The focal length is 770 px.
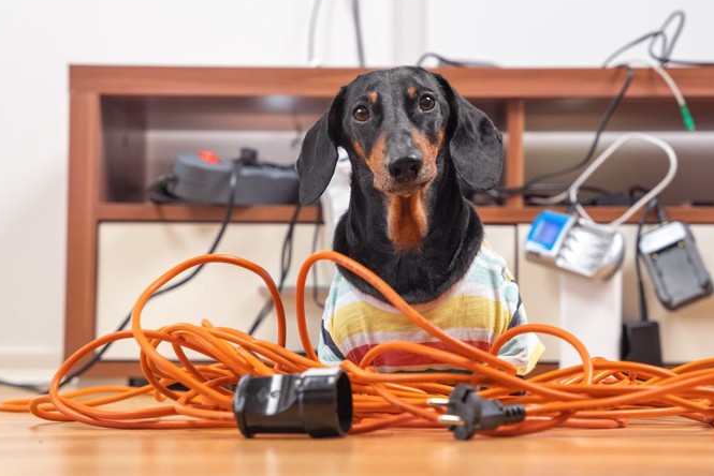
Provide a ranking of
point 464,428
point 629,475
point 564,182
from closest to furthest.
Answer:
point 629,475 < point 464,428 < point 564,182

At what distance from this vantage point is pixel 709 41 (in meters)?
1.99

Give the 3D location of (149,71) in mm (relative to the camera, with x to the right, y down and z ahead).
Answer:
(-425, -342, 1577)

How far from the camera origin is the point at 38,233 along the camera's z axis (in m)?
2.02

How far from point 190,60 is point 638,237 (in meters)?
1.21

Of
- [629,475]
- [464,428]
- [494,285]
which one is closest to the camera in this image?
[629,475]

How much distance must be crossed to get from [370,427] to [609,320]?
947 millimetres

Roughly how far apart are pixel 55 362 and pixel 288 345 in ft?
2.50

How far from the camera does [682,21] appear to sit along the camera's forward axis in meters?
1.87

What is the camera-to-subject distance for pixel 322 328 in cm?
104

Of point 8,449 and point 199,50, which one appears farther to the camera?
point 199,50

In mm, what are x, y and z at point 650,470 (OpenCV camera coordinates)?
(192, 152, 502)

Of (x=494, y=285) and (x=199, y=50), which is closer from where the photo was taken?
(x=494, y=285)

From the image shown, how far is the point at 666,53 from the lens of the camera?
1875 millimetres

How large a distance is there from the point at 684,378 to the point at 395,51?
1.54 m

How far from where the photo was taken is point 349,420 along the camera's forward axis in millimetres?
649

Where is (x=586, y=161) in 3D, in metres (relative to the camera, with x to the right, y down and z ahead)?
(0.52, -0.17, 1.73)

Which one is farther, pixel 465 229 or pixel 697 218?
pixel 697 218

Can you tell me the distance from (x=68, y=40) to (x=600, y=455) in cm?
187

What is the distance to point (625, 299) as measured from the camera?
154 cm

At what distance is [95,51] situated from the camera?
203 cm

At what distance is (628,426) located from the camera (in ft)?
2.51

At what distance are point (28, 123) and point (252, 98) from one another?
2.48 feet
